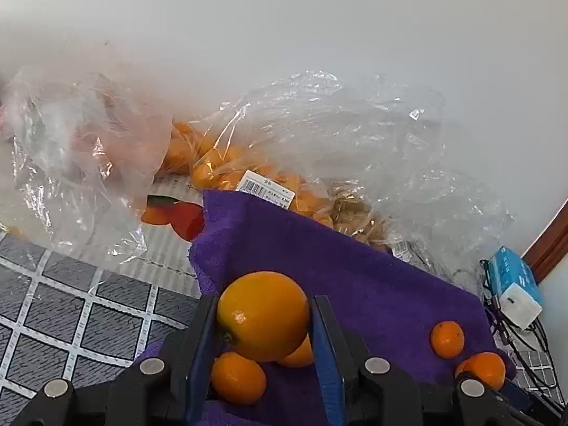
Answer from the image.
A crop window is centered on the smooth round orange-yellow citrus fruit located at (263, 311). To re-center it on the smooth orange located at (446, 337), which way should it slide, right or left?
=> right
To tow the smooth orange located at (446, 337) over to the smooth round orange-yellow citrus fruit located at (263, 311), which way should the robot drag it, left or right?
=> left
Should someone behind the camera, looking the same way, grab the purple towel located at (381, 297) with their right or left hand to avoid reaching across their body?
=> right
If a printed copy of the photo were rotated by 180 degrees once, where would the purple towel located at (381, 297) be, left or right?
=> left
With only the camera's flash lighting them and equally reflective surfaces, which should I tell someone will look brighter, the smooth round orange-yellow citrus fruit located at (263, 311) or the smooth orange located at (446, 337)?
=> the smooth round orange-yellow citrus fruit
